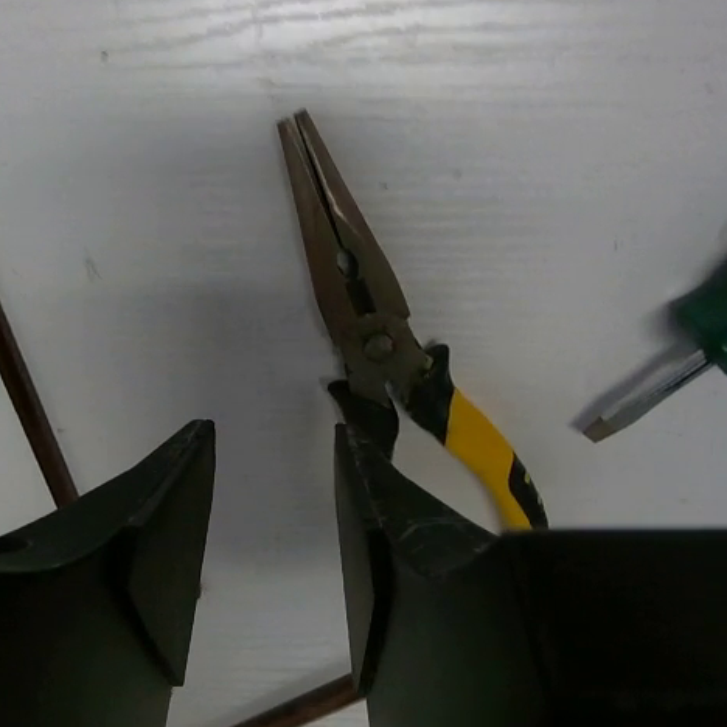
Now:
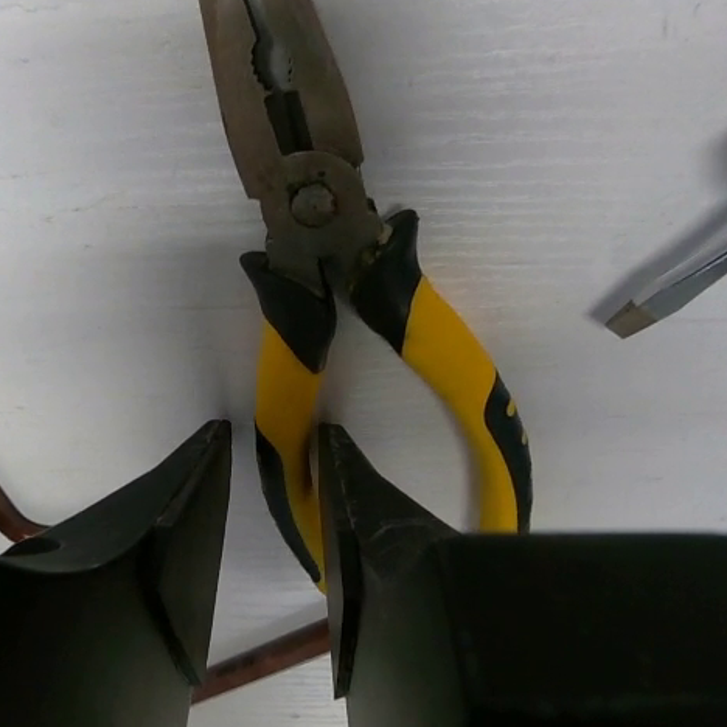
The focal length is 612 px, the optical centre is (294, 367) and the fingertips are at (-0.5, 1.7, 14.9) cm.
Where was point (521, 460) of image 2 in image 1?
[539, 516]
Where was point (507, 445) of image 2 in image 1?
[528, 506]
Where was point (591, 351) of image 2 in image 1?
[573, 451]
